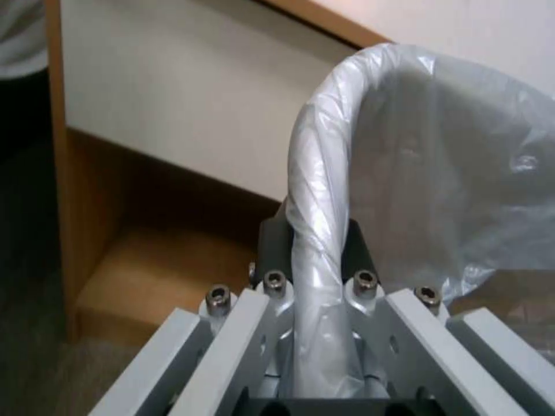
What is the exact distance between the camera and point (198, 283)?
0.493m

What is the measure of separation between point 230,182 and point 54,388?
0.337 meters

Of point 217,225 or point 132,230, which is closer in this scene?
point 132,230

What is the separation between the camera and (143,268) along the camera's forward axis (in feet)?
1.561

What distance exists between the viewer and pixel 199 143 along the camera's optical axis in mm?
299

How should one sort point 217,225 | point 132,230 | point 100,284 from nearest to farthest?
1. point 100,284
2. point 132,230
3. point 217,225

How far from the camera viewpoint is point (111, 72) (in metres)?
0.271

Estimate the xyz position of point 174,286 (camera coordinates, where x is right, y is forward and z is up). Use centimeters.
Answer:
(-17.4, 47.4, -10.1)

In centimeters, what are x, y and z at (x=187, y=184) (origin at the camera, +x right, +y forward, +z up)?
(-20.8, 64.9, 3.8)

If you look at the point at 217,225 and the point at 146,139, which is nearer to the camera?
the point at 146,139

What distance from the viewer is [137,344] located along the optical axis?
1.452 feet

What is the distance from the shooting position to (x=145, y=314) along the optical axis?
42.5cm

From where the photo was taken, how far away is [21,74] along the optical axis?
0.970 ft

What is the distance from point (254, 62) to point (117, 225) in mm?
359

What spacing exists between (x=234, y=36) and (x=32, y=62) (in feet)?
0.760

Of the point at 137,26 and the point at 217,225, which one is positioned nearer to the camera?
the point at 137,26

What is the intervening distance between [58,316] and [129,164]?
8.33 inches

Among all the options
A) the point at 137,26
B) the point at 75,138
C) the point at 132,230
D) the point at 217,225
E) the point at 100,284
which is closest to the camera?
the point at 137,26

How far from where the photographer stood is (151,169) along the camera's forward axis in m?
0.613

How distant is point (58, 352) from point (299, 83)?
450 mm

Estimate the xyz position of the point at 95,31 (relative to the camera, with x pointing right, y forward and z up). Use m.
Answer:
(-0.168, 0.257, 0.120)

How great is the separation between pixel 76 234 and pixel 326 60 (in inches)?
13.62

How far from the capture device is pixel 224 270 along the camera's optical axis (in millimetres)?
533
